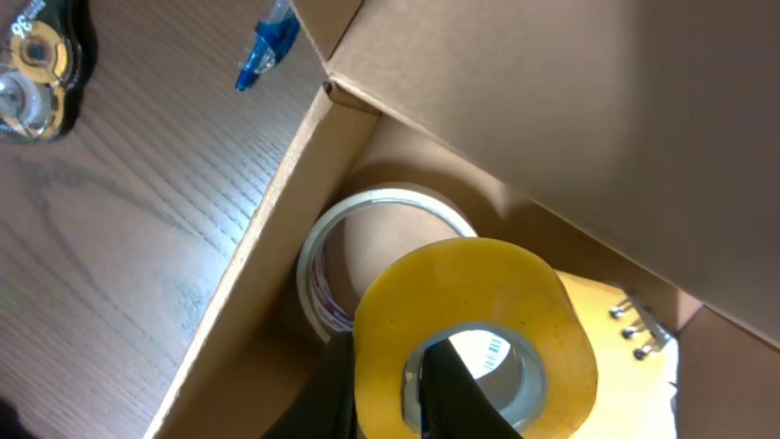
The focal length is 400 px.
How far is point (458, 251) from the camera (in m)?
0.09
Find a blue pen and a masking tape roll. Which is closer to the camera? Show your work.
Blue pen: at (277, 29), depth ≈ 18.5 cm
Masking tape roll: at (469, 281), depth ≈ 8.3 cm
Comparison: 8.3 < 18.5
Closer to the camera: masking tape roll
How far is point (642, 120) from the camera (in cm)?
9.5
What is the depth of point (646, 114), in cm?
9.5
